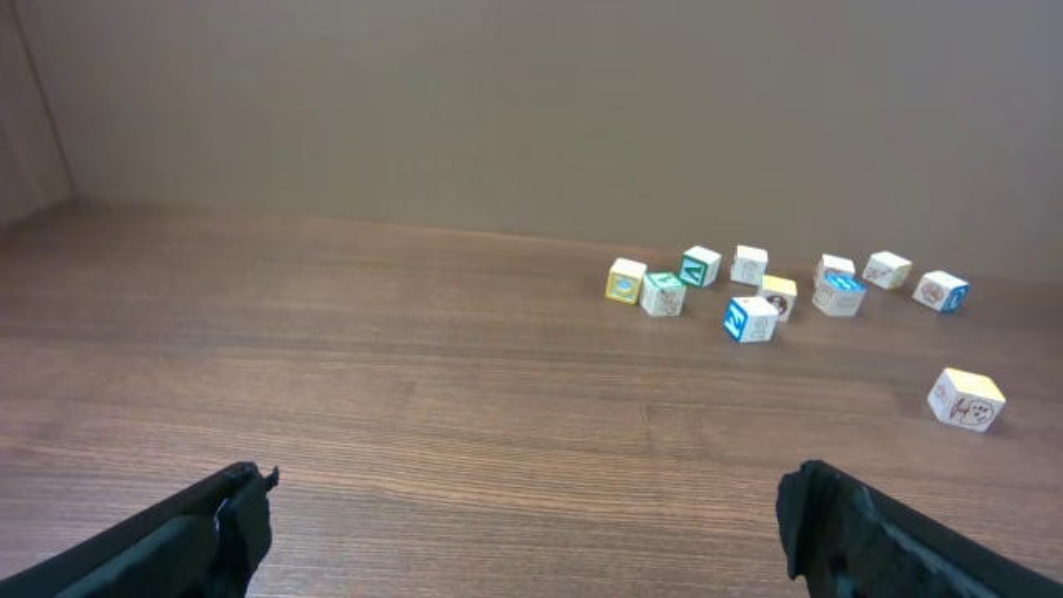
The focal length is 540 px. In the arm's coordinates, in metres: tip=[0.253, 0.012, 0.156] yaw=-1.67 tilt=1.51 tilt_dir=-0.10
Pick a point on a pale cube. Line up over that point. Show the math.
Pale cube: pixel (965, 397)
Where the gripper would land: below the picture
Offset right in the picture ≈ 0.326 m
Offset up in the picture ≈ 0.236 m
Picture right, in the arm's axes = (cos(yaw), sin(yaw)) = (cos(-1.67), sin(-1.67)) = (-0.099, -0.995)
Picture up, in the arm's axes = (-sin(yaw), cos(yaw)) = (0.995, -0.099)
Move = offset right * picture right + offset up * picture up = 0.326 * (-0.099, -0.995) + 0.236 * (0.995, -0.099) = (0.203, -0.348) m
Goal = tip + move = (0.253, 0.012) + (0.203, -0.348) = (0.456, -0.336) m
Distance to move = sqrt(0.203^2 + (-0.348)^2) = 0.403 m
Already lined up (within 0.02 m)? 0.403 >= 0.02, so no
